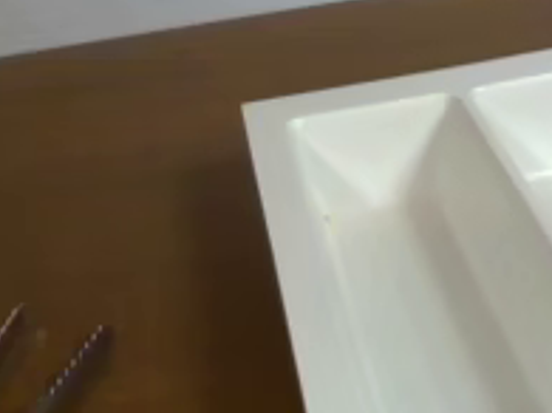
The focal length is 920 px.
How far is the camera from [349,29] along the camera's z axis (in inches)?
22.89

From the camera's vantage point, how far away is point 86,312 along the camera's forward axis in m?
0.39

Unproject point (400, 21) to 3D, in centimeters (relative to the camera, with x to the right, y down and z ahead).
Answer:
(7.7, -11.6, 57.9)

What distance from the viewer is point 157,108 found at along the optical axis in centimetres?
52.6

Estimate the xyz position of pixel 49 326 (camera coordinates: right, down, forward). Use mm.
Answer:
(-95, 50, 381)

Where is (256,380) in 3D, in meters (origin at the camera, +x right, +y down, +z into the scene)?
(-0.008, 0.065, 0.343)

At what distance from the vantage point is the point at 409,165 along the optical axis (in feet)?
1.32

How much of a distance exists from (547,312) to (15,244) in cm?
24.4

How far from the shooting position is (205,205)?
0.44 m

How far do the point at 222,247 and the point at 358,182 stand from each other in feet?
0.22

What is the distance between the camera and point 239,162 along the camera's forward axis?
468 millimetres

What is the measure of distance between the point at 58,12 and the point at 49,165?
0.16m

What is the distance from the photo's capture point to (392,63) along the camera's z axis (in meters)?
0.53

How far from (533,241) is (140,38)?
35.7 centimetres

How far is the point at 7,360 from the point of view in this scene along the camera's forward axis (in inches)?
14.44

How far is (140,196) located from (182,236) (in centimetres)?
4.4

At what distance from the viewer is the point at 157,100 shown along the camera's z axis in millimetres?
536
